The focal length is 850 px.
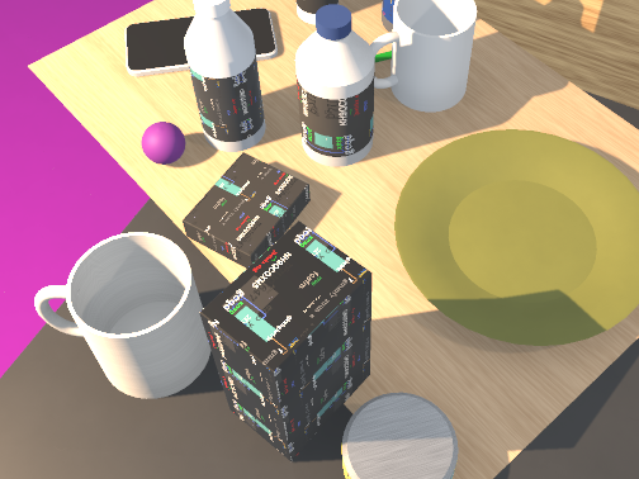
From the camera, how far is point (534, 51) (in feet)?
4.122

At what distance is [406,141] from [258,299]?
331 millimetres

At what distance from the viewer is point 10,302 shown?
1597 millimetres

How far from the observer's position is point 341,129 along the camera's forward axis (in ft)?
2.506

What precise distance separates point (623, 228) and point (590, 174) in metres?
0.064

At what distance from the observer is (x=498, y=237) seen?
750 millimetres

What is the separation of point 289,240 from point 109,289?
18.9cm

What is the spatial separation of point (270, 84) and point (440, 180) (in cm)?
21.6

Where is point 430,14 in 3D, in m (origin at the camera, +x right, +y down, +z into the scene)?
(0.111, -0.225, 0.834)

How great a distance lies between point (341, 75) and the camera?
715 millimetres

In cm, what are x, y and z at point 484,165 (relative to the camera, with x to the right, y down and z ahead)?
(15.6, -7.0, 78.9)

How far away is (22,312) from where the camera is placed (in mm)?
1584

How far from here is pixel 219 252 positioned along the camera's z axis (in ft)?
2.473

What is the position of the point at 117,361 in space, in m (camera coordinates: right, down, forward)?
(-0.147, 0.089, 0.632)

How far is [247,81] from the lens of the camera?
758 millimetres

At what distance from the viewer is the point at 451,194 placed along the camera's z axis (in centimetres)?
77.5
